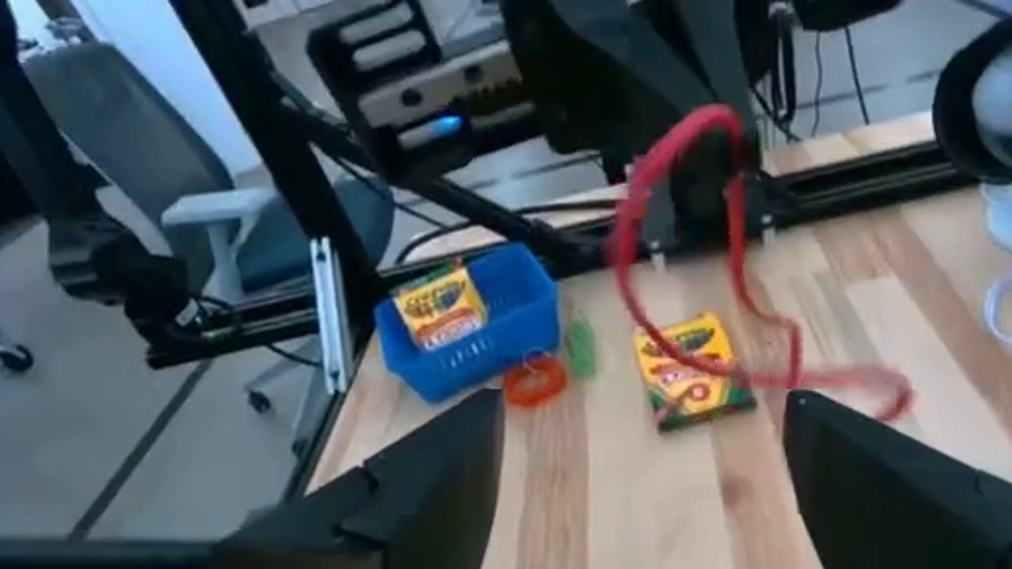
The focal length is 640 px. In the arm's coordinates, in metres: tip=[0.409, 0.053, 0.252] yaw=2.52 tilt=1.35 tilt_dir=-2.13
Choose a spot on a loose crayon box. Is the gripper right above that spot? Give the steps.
Loose crayon box: pixel (692, 374)
Going straight down, the gripper lands: below the picture
Offset right in the picture ≈ 0.007 m
Offset up in the picture ≈ 0.289 m
Picture right, in the arm's axes = (cos(yaw), sin(yaw)) = (cos(2.52), sin(2.52)) = (-0.813, 0.582)
Picture up, in the arm's axes = (-sin(yaw), cos(yaw)) = (-0.582, -0.813)
Move = offset right * picture right + offset up * picture up = 0.007 * (-0.813, 0.582) + 0.289 * (-0.582, -0.813) = (-0.174, -0.231) m
New position = tip + move = (0.409, 0.053) + (-0.174, -0.231) = (0.235, -0.178) m
Length of the move = sqrt((-0.174)^2 + (-0.231)^2) = 0.289 m
Lined up (within 0.02 m)? 0.289 >= 0.02, so no
